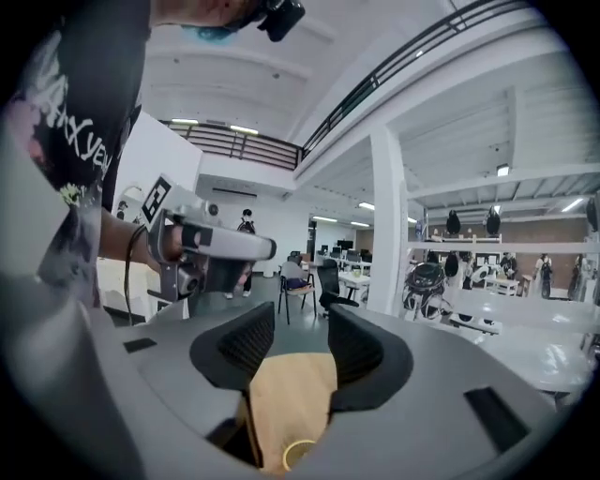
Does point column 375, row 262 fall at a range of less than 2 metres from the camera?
yes

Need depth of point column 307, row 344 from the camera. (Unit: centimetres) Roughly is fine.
about 141 centimetres

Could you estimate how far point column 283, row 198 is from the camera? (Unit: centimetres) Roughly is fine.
about 471 centimetres

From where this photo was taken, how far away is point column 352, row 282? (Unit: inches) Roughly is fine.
about 95 inches

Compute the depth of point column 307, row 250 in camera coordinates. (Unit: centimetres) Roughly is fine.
about 528 centimetres

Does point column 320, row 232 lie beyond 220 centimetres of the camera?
yes

